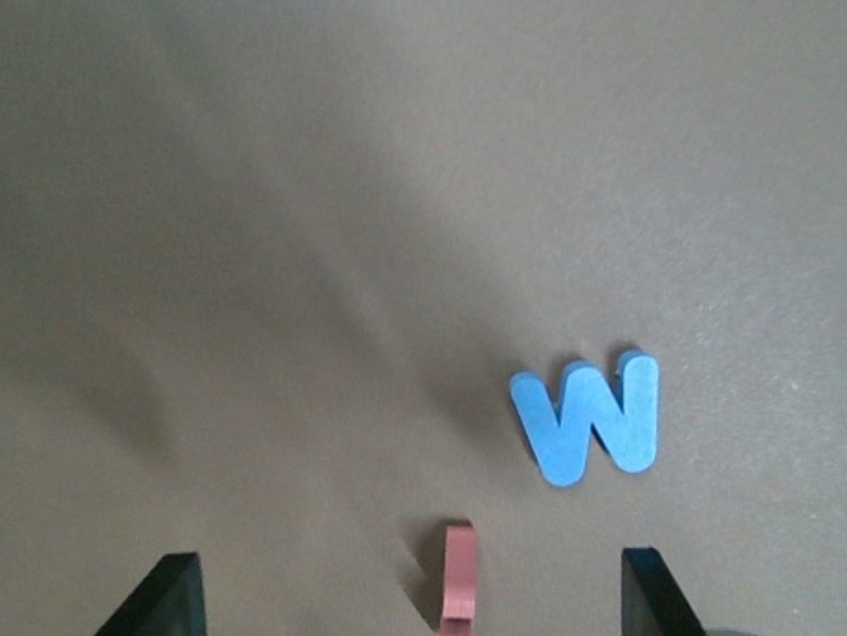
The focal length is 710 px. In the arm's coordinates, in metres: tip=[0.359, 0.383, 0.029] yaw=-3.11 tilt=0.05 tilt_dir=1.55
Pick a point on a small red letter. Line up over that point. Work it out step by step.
Small red letter: pixel (457, 592)
Spot straight below the gripper: (421, 492)
Gap right in the picture ≈ 0.009 m
Gap up in the picture ≈ -0.022 m
Picture right, in the arm's axes = (cos(yaw), sin(yaw)) = (cos(-3.11), sin(-3.11)) = (-1.000, -0.032)
Picture up, in the arm's axes = (-sin(yaw), cos(yaw)) = (0.032, -1.000)
Move = gap right × picture right + gap up × picture up = 0.009 × (-1.000, -0.032) + (-0.022) × (0.032, -1.000) = (-0.010, 0.022) m
Goal = tip + move = (0.359, 0.383) + (-0.010, 0.022) = (0.349, 0.405) m
Distance to move = √((-0.010)² + 0.022²) = 0.024 m
Already lined up (within 0.02 m)? 0.024 ≥ 0.02, so no
